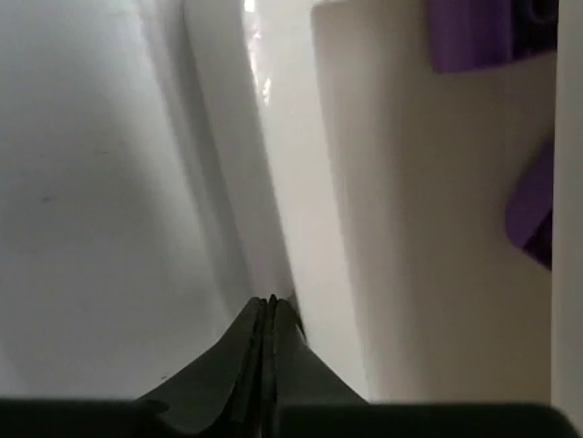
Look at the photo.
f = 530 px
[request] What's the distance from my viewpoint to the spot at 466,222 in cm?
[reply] 22
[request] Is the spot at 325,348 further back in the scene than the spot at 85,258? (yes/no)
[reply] no
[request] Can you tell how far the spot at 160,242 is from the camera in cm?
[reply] 18
